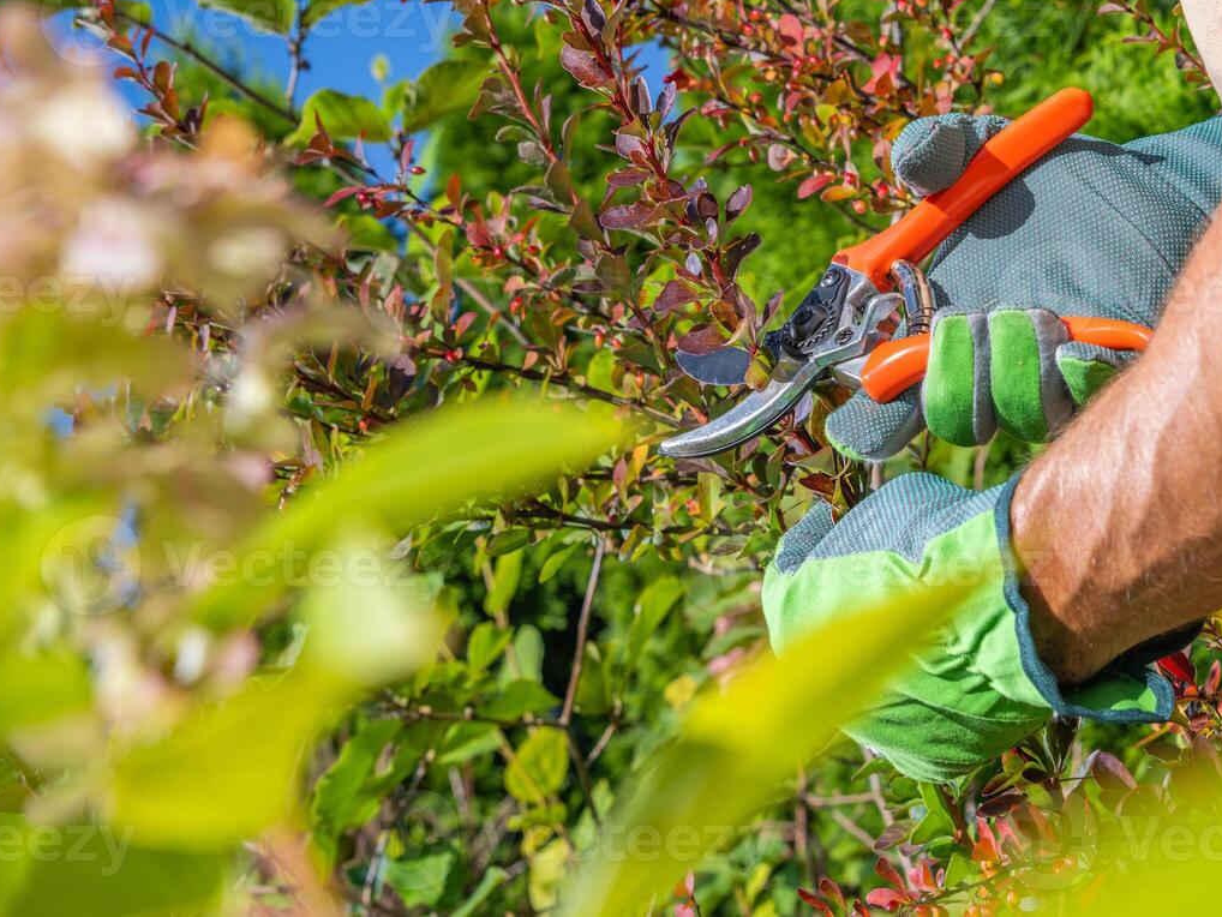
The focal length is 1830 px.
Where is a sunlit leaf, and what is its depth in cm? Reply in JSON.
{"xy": [425, 479], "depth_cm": 28.2}
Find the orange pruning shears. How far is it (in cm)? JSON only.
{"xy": [896, 294], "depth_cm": 75.8}
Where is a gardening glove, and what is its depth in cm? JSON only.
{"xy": [969, 651], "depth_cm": 60.0}
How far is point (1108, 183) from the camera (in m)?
0.738
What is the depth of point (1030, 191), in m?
0.757
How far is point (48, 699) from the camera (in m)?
0.279
